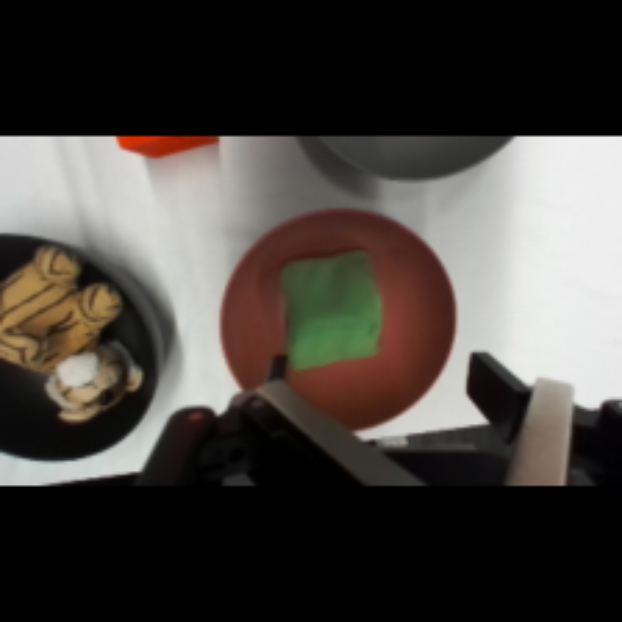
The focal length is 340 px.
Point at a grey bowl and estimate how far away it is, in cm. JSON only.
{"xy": [404, 154], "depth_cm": 25.4}
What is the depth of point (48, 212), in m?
0.274
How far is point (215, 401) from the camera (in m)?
0.327
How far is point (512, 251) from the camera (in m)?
0.299
